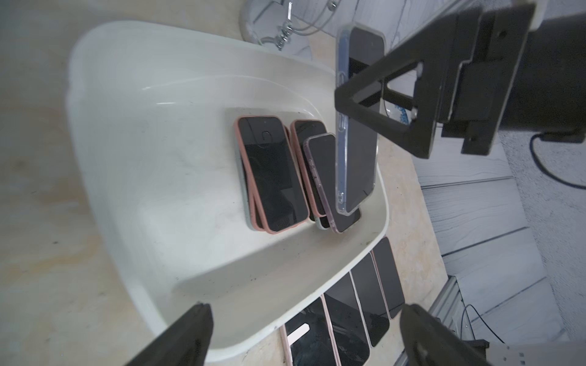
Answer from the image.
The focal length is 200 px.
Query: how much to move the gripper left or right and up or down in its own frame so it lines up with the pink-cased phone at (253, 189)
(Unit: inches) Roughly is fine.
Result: Left by 2 inches, down by 1 inch
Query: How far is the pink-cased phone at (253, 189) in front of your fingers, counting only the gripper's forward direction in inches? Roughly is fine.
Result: ~7 inches
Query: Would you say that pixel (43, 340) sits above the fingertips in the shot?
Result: No
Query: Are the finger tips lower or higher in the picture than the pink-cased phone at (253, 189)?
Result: Lower
